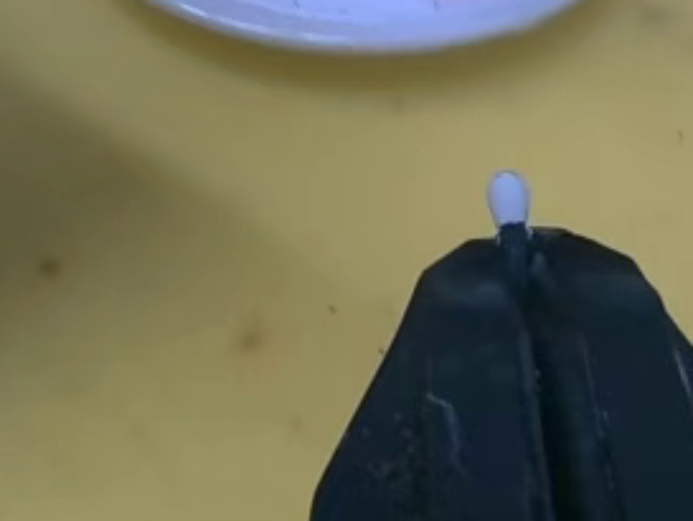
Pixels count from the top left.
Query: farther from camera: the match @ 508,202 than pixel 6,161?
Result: No.
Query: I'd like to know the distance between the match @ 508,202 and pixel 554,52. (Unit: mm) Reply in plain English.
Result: The distance separating the match @ 508,202 and pixel 554,52 is roughly 87 mm.
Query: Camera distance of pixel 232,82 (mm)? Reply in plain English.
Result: The z-distance from the camera to pixel 232,82 is 183 mm.
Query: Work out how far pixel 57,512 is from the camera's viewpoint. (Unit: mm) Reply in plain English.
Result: The distance between the camera and pixel 57,512 comes out to 137 mm.
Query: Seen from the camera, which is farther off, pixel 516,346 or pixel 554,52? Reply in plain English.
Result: Seen from the camera, of pixel 516,346 and pixel 554,52 the further one is pixel 554,52.
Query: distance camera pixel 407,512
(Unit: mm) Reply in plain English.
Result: The depth of pixel 407,512 is 66 mm.
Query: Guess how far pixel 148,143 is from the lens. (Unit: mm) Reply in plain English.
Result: Seen from the camera, pixel 148,143 lies at a depth of 174 mm.
